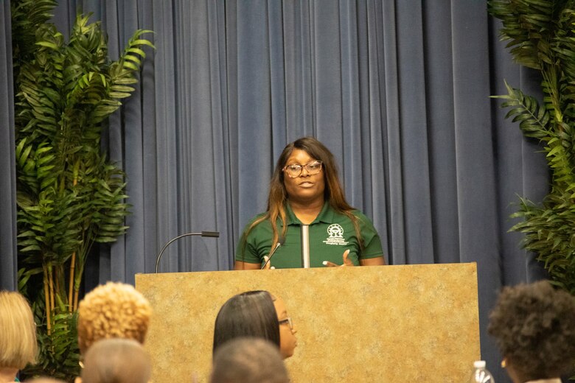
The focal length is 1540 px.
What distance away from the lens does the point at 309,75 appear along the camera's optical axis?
1168 cm

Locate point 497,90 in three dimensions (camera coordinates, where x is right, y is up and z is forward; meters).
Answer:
(1.51, 0.72, 11.05)

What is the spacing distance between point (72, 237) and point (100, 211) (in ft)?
2.07

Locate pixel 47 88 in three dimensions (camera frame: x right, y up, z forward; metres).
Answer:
(-1.69, 0.73, 10.87)

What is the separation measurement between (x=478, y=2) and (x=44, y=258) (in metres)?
3.59

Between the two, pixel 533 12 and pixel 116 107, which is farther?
pixel 116 107

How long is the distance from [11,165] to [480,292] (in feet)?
11.1

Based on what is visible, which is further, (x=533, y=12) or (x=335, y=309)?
(x=533, y=12)

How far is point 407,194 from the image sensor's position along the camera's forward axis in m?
11.2

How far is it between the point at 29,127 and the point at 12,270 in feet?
4.22

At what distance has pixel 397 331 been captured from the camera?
665cm

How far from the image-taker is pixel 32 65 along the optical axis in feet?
35.5

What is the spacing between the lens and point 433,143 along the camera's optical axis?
1135 cm

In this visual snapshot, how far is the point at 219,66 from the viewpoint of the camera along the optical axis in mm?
11922

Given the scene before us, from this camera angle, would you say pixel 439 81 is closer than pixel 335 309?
No

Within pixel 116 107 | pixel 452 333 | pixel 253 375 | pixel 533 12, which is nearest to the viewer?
pixel 253 375

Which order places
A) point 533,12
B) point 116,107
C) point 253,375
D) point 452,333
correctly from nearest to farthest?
point 253,375, point 452,333, point 533,12, point 116,107

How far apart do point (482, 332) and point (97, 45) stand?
344cm

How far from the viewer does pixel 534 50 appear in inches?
383

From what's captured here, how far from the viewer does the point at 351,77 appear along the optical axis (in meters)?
11.4

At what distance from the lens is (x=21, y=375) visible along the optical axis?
10.6 m

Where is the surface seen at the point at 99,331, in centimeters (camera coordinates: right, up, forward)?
(-53, -39, 431)

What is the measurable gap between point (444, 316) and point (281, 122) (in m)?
5.18
